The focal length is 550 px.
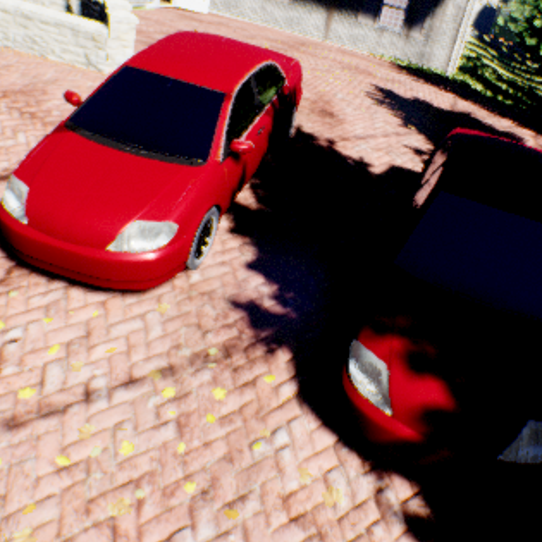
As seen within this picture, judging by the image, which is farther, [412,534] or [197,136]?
[197,136]

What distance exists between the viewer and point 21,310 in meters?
5.50

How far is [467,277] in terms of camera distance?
4721 millimetres

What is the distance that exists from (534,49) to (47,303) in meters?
41.2

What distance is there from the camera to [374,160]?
28.5 feet

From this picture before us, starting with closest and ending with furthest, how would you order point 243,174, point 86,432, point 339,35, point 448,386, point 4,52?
point 448,386, point 86,432, point 243,174, point 4,52, point 339,35

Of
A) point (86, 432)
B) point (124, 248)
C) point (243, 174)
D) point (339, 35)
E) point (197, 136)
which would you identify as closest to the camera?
point (86, 432)

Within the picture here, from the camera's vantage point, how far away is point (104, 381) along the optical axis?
5003 millimetres

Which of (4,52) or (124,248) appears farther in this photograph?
(4,52)

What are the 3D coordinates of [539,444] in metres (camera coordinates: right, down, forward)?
(2.00, 1.27, 4.07)

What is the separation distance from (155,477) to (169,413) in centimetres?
54

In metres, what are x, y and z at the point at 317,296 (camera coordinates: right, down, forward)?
(0.53, 0.25, 6.03)

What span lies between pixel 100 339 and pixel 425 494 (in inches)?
121

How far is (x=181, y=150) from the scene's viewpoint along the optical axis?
19.1 feet

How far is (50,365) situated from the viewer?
5.07 m

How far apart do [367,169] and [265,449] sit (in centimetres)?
502

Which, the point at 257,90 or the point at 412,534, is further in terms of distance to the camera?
the point at 257,90

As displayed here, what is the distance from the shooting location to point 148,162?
5680 millimetres

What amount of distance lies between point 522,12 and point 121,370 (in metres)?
75.4

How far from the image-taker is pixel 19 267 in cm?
591

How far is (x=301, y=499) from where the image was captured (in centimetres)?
436

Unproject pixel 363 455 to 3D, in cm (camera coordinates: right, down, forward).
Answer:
(79, 147, 468)

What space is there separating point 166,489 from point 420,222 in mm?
3007
